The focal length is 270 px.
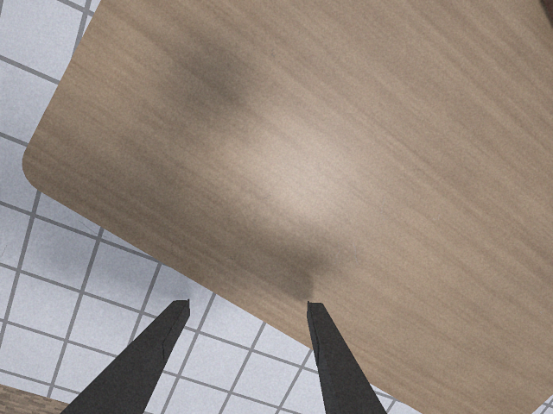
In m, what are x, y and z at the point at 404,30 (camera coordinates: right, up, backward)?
(0.053, 0.072, -0.112)

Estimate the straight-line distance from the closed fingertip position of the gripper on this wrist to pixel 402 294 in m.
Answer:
0.079

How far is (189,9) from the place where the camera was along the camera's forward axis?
10.7cm

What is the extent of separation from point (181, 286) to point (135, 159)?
0.209 ft

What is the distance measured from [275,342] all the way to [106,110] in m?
0.136

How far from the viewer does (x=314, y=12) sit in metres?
0.110

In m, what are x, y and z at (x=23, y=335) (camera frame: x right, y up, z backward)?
(-0.127, -0.065, -0.138)

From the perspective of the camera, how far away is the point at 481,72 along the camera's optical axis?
117mm

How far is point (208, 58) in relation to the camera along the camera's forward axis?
0.367ft

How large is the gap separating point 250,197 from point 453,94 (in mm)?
100

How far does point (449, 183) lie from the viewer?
128mm

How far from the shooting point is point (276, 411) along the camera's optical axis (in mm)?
156

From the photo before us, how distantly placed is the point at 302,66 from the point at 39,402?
183.3cm

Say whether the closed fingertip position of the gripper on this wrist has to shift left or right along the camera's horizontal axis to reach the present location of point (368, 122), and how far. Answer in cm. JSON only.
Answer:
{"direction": "right", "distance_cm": 5.3}

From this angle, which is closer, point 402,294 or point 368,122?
point 368,122

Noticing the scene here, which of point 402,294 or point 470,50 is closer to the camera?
point 470,50

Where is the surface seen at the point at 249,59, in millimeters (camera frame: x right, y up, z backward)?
(-11, 60, -113)

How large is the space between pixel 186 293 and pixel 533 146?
0.178 m

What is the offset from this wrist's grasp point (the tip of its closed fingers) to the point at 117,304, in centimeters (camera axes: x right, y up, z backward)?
(-6.6, -0.2, -0.9)

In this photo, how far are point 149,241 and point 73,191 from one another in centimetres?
3.9

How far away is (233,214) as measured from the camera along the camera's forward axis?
12.7cm

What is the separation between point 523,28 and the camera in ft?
0.374

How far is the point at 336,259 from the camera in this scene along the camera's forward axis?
135 millimetres
